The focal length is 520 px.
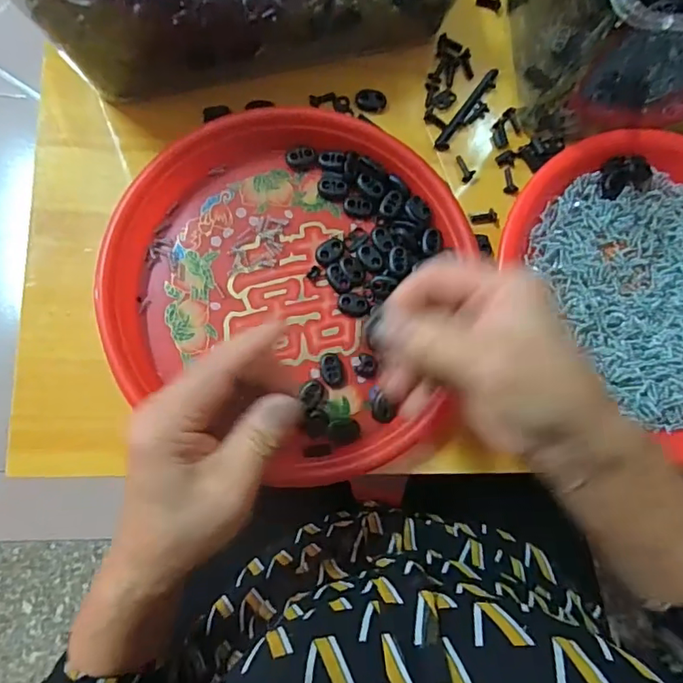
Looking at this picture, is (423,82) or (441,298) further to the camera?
(423,82)

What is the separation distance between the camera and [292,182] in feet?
1.191

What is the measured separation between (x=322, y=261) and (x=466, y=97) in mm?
168

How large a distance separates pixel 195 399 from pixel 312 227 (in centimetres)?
17.1

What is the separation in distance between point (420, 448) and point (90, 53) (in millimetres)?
319

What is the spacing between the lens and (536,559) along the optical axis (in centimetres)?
37.7

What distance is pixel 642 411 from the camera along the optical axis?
356mm

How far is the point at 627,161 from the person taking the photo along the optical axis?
375 millimetres

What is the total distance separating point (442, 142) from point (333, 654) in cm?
32.9

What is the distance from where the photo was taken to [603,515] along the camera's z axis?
26.4 centimetres

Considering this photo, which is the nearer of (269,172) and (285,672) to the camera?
(285,672)

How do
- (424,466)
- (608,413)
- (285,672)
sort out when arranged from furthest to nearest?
(424,466) > (608,413) > (285,672)

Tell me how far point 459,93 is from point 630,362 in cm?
22.9

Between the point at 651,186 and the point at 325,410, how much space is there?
0.289m

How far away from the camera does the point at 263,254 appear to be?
0.353 metres

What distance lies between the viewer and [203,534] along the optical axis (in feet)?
0.758

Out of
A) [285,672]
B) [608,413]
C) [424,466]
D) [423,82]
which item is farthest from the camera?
[423,82]

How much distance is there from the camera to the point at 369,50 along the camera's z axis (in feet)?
1.287

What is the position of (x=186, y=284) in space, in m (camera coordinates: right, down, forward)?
(-0.103, -0.038, 0.347)

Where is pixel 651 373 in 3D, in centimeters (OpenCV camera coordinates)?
(21.1, 2.2, 35.6)

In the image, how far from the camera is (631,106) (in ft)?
1.240

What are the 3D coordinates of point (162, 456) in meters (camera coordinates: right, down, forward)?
(-0.077, 0.049, 0.226)

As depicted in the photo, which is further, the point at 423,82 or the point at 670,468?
the point at 423,82
